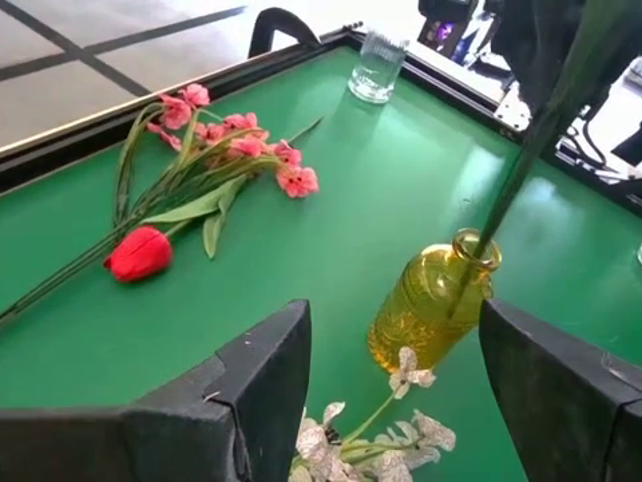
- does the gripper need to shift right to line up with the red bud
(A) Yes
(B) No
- B
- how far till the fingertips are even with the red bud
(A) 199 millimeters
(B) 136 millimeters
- A
